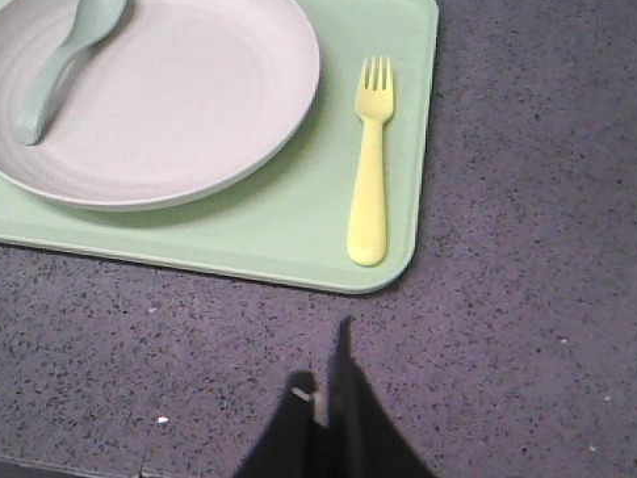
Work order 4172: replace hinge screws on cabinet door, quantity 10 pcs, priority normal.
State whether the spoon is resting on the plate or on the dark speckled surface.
The spoon is resting on the plate.
distance camera the pale-yellow fork at (371,159)
Don't use digits.
Three hundred ninety-four millimetres
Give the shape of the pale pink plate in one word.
Round
I'm wondering how far the surface at (403,384) is from the pale-yellow fork at (371,159). Don't use digits.
One hundred thirty-nine millimetres
what depth is the surface at (403,384) at
Don't use digits.
Three hundred twenty-seven millimetres
What's the range from the camera to the surface at (414,24)? Don't use digits.
Four hundred seventy-two millimetres
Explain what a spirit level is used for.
A spirit level is used to check whether a surface is perfectly horizontal or vertical.
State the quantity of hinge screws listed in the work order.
10 pcs
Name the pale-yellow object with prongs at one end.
It is a fork.
